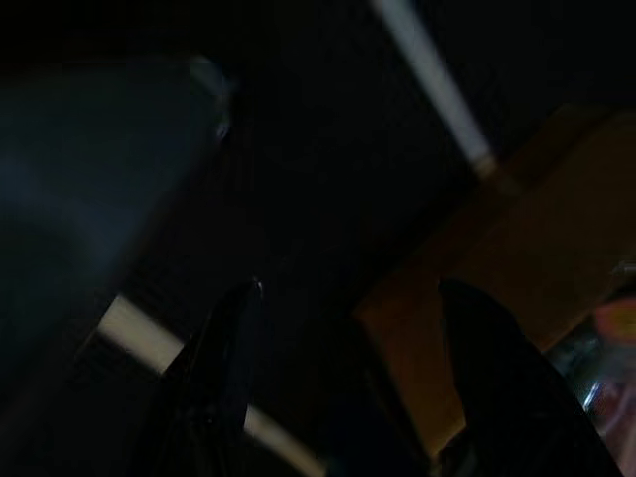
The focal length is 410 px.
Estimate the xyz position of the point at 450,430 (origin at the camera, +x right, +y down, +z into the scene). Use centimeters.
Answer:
(12.9, 18.7, 39.5)

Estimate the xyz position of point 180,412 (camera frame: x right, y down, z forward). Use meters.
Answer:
(-0.024, 0.030, 0.070)

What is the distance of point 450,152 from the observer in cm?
64.9

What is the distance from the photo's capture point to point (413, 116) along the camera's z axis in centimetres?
62.1

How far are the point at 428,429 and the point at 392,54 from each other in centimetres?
49.8

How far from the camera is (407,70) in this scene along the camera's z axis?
59.9 centimetres

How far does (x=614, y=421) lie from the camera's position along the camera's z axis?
1.331 ft

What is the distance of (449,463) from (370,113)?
46.3 cm

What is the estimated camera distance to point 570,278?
1.378 ft

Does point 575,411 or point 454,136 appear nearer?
point 575,411

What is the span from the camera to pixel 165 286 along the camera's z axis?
617 mm

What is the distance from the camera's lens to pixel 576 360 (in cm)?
40.0

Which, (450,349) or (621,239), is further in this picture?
(621,239)

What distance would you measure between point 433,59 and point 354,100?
0.13 meters

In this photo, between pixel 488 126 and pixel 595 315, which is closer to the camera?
pixel 595 315

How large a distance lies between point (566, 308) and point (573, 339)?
0.03 meters

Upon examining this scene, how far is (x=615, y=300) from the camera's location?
383 millimetres

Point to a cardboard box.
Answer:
[518, 298]
